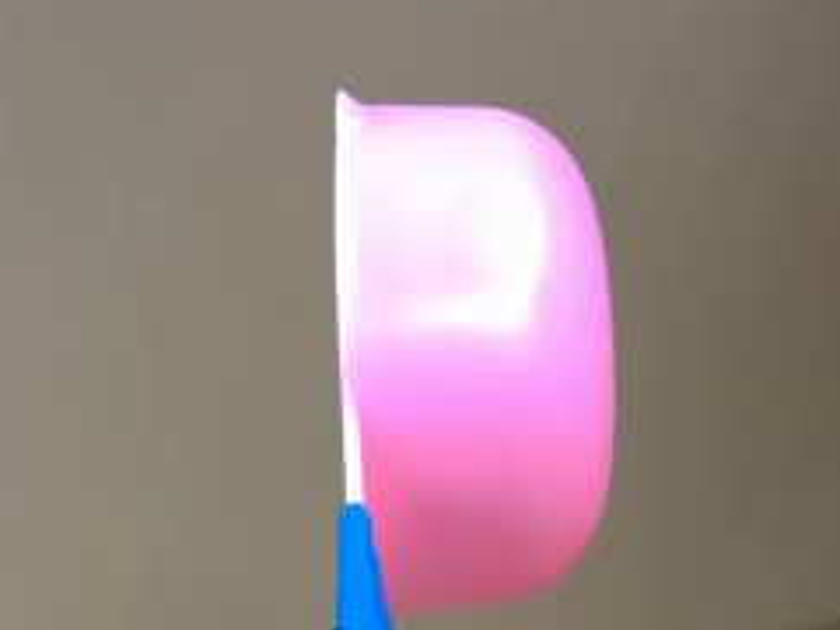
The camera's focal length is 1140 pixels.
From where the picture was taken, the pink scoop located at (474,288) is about 5 inches away.
